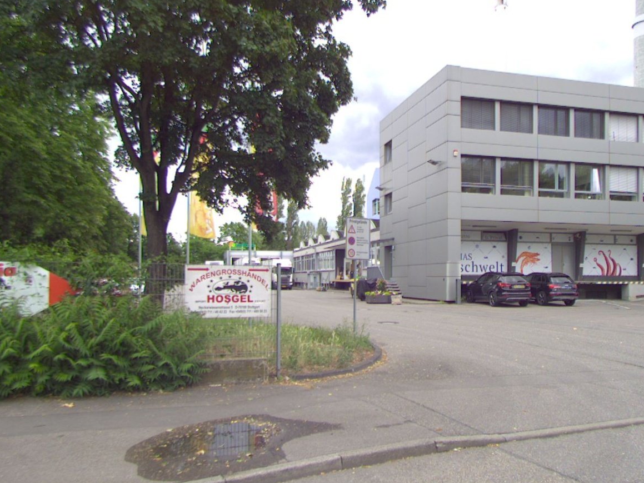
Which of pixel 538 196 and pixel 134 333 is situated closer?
pixel 134 333

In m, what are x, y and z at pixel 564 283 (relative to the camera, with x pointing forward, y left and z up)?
(27.37, -12.32, -2.04)

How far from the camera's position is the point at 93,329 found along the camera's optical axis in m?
6.60

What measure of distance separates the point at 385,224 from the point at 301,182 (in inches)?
1187

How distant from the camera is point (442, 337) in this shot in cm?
1454

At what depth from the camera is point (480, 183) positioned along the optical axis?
1208 inches

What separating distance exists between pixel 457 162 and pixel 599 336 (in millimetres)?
16639

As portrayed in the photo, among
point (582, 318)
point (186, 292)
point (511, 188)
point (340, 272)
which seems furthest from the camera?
point (340, 272)

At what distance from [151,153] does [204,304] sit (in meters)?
3.09

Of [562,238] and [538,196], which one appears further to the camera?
[562,238]

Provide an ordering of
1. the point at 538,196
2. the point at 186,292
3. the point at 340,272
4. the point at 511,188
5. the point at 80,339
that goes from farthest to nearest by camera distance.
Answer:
the point at 340,272 → the point at 511,188 → the point at 538,196 → the point at 186,292 → the point at 80,339

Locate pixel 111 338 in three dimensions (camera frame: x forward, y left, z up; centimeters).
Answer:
(684, 258, -115)

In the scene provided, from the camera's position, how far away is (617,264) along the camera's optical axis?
116 ft

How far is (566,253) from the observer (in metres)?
34.6

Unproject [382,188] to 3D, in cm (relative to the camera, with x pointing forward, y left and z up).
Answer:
(3984, -439, 367)

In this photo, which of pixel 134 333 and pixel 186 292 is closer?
pixel 134 333

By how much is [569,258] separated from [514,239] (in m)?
4.51

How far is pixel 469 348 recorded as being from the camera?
12418 millimetres

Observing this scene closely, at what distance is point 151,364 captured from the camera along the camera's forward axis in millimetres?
7130

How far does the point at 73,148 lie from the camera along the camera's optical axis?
31.4 meters

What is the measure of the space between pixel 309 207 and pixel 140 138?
12.3 ft

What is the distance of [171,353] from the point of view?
7103 millimetres

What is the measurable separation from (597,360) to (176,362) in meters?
8.21
